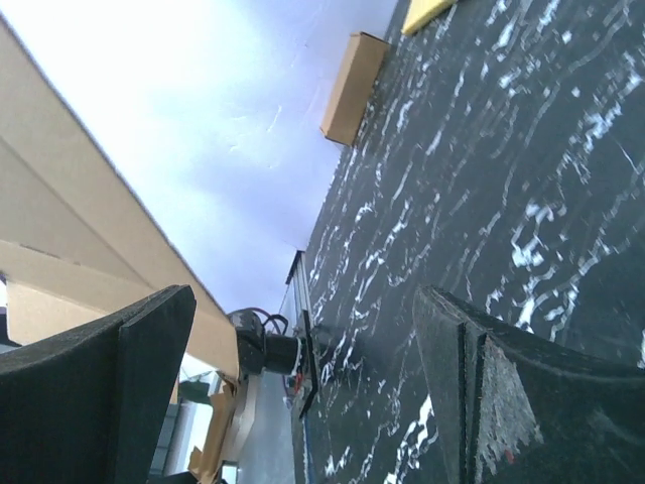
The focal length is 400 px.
Q1. Along the viewing direction, how far away is the point at 587,346? Measure in meters. Leave out the unit.
A1. 0.189

Q2. Along the viewing direction, how far away is the point at 290,164? Measure in meters. Leave out the unit.
A2. 0.823

Q3. Along the viewing direction, how far away is the point at 92,19? Measure in meters. Leave out the unit.
A3. 0.675

